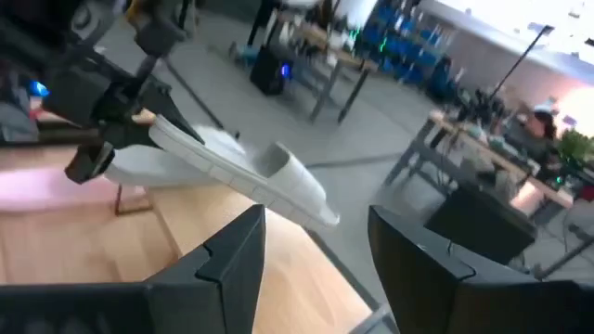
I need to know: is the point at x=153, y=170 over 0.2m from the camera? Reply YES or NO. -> YES
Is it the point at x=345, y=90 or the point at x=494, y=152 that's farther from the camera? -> point at x=345, y=90
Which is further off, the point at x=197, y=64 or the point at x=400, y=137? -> point at x=400, y=137
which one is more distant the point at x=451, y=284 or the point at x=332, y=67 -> point at x=332, y=67
